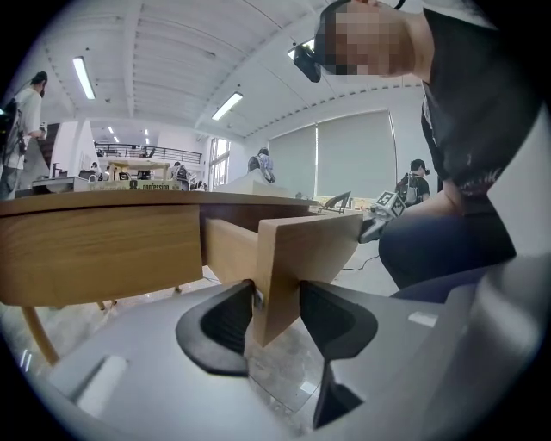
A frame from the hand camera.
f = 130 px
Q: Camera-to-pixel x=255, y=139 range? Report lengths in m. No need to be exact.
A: about 4.3 metres
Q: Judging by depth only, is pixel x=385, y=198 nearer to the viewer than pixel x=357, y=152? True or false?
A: true
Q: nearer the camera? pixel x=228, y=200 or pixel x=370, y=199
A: pixel x=228, y=200
